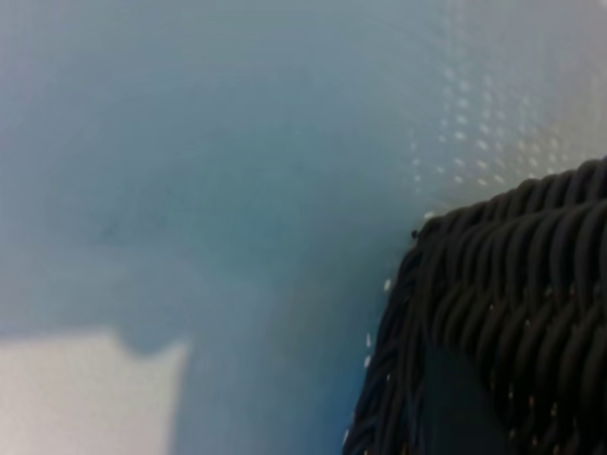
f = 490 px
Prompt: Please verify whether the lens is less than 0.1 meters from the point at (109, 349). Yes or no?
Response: No

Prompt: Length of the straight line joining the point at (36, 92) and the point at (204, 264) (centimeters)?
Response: Best guess: 6.6 centimeters.

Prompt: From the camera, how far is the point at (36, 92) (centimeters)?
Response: The camera is 12.2 centimeters from the point at (36, 92).

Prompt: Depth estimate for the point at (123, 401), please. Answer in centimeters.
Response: About 14.8 centimeters.

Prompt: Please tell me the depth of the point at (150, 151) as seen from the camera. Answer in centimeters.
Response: Roughly 14.0 centimeters from the viewpoint.

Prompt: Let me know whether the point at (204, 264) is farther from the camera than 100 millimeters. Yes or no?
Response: Yes

